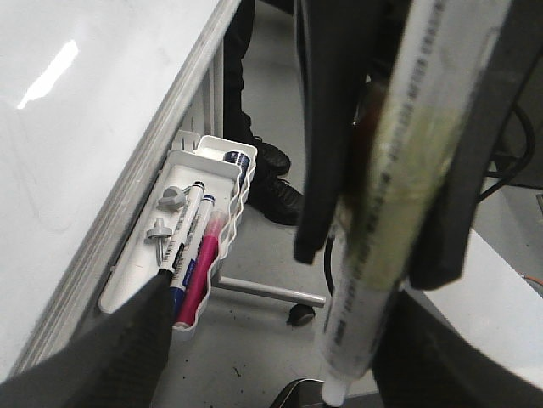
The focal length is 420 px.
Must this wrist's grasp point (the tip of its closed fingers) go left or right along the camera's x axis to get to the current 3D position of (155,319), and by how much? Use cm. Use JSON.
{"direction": "left", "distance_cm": 2.4}

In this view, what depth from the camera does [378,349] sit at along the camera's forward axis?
0.313 feet

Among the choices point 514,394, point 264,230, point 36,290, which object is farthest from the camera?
point 264,230

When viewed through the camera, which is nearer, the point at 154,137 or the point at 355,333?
the point at 355,333

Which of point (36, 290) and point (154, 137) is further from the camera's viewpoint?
point (154, 137)

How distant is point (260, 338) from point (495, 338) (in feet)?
2.48

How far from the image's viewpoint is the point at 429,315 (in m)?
0.09

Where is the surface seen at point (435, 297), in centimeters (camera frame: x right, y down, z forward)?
(15.8, 10.6, 40.8)

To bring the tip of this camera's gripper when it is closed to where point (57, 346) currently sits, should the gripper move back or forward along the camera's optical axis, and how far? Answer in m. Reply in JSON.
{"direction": "forward", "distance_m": 0.080}

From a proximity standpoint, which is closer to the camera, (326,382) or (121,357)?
(121,357)

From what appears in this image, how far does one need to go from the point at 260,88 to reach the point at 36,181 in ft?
5.17

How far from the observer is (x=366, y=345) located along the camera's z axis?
9.6 cm

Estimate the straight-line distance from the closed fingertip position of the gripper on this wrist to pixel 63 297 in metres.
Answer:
0.14

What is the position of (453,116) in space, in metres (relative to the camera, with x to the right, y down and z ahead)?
(0.033, -0.013, 0.076)

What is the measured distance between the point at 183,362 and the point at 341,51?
1062mm

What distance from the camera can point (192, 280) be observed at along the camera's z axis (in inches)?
15.47

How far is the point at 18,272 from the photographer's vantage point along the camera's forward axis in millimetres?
197

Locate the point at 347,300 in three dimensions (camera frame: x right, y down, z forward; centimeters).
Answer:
(1.6, 2.5, 9.2)

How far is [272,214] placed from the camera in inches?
53.67

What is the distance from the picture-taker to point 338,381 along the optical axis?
0.10 meters

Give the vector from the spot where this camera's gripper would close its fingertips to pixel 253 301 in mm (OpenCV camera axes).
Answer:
(-51, 278, 1025)

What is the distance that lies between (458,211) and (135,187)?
216 mm

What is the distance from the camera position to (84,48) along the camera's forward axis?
0.27 metres

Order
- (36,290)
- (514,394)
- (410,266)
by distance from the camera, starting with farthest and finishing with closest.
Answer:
(36,290), (410,266), (514,394)

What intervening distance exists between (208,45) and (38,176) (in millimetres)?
204

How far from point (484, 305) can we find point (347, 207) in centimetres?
38.1

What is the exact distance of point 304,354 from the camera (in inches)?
42.08
